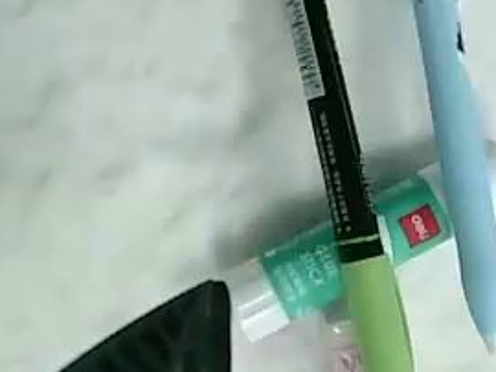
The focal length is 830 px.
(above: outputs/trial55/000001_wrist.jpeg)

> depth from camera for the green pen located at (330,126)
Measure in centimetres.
~21.7 cm
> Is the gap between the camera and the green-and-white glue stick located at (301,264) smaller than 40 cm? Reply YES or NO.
YES
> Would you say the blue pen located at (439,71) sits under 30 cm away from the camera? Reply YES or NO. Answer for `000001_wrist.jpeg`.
YES
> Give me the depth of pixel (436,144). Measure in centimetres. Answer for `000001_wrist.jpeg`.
~23.6 cm
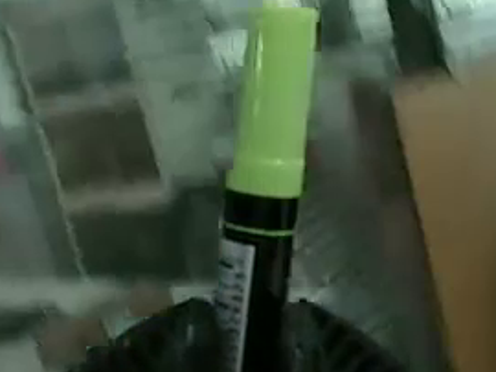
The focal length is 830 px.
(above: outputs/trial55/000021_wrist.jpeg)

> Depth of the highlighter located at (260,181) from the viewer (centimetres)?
~13.1 cm
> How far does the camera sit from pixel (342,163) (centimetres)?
~126.3 cm
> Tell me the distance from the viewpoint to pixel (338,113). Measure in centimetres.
~126.6 cm
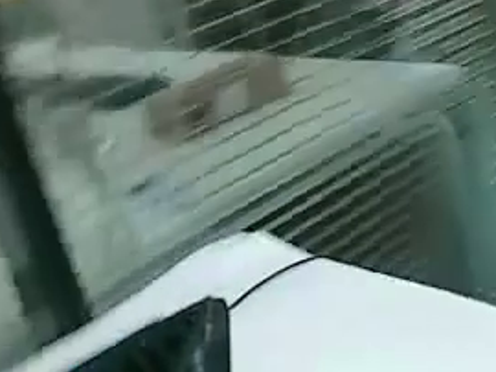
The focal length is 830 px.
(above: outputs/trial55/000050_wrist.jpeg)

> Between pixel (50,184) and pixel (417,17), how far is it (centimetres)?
~53.9 cm
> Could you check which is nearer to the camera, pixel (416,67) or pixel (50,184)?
pixel (50,184)
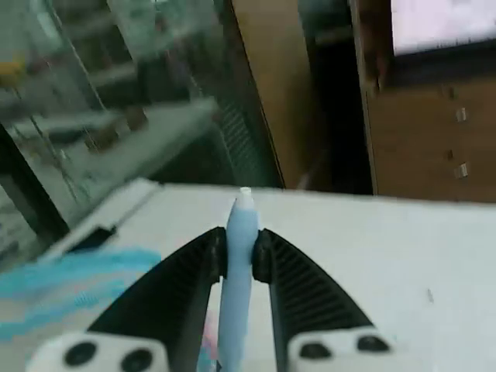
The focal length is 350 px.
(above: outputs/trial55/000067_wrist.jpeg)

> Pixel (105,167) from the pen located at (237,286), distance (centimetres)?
~80.0 cm
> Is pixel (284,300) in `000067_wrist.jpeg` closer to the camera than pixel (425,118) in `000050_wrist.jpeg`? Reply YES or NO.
YES
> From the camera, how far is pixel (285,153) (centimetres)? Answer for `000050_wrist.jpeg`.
~96.3 cm
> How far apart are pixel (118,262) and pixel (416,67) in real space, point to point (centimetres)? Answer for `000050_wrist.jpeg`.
~48.5 cm
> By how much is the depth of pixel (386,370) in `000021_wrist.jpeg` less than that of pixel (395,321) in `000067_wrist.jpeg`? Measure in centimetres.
25.3 cm
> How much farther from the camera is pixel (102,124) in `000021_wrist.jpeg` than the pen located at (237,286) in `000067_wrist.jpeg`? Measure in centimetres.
81.6 cm
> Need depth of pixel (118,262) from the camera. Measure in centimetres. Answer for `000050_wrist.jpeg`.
~84.0 cm
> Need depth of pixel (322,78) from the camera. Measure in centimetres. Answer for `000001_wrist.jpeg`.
~21.8 cm
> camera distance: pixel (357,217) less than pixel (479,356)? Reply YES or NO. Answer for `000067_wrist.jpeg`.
NO
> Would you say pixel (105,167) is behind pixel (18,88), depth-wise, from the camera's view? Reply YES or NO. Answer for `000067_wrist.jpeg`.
YES
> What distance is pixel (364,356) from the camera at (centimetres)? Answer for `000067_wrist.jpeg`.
~7.2 cm
